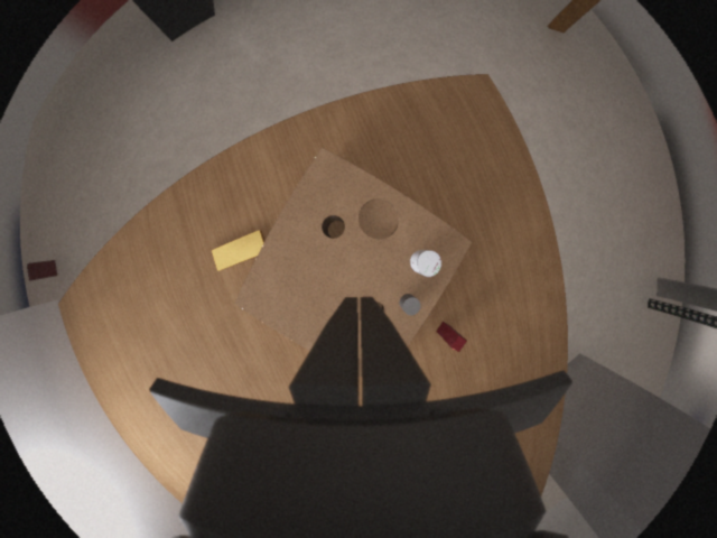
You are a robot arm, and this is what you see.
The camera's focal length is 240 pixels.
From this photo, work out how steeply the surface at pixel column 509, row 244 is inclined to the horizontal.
0°.
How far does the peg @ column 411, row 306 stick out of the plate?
0.6 inches.
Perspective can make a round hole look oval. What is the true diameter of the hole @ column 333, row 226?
0.8 inches.
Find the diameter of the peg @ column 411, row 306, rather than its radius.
0.6 inches.
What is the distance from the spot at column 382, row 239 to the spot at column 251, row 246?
5.8 inches.
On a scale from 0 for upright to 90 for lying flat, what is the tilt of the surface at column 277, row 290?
90°.
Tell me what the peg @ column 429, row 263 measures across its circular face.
0.8 inches.
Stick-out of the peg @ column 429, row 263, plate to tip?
0.9 inches.
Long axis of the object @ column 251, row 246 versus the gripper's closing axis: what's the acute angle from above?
17°.
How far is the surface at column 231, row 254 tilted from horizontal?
0°.
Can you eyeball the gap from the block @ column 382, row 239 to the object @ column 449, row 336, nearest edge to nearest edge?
1.7 inches.
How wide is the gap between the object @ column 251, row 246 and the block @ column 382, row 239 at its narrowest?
0.3 inches.
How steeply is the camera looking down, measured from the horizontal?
84°.
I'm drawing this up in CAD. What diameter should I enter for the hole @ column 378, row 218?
1.4 inches.
